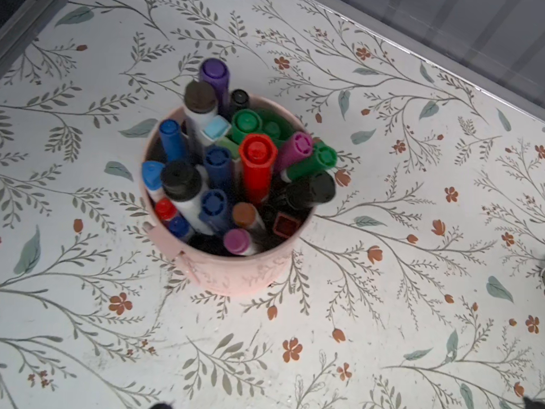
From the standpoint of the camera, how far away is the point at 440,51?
43.3cm

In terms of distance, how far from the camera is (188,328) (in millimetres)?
281

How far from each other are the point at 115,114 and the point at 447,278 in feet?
1.06

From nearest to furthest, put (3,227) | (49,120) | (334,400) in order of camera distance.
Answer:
(334,400), (3,227), (49,120)

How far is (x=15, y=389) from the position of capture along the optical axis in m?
0.26

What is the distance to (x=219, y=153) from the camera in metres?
0.17

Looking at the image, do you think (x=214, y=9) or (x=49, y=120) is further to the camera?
(x=214, y=9)

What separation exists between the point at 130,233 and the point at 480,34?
42.2 cm

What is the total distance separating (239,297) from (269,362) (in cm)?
5.2

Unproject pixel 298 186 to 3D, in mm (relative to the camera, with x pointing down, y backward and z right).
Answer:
(-8, -184, 14)

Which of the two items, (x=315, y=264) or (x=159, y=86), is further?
(x=159, y=86)

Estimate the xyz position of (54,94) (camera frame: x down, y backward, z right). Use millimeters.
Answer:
(-83, -337, -171)

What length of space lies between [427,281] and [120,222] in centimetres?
26.1

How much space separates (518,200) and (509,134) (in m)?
0.08

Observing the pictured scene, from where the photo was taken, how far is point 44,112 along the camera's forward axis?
0.33 meters

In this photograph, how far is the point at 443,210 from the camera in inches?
13.14

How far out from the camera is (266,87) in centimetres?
36.1

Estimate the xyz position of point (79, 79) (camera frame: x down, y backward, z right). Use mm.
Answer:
(-97, -344, -156)

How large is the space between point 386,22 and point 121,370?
17.27 inches

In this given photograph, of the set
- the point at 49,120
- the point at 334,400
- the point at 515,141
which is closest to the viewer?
the point at 334,400

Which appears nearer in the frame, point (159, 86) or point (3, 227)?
point (3, 227)

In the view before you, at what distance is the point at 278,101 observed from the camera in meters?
0.36

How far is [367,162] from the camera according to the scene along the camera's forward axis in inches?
13.54
